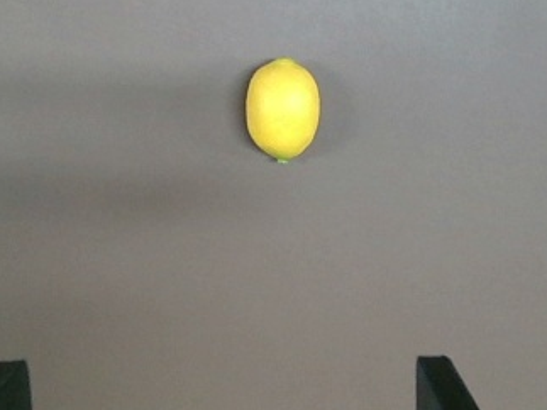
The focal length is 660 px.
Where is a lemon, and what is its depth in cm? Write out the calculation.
Location: (281, 99)
Opposite edges: (282, 58), (282, 161)
Size in the image = 161 - 58 = 103 px
True size ≈ 8.5 cm
Distance from the camera = focal length × true size / size in the image = 660 × 8.5 / 103 = 54.5 cm
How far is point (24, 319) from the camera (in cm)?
60.1
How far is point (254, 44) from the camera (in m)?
0.571
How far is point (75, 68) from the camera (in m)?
0.572
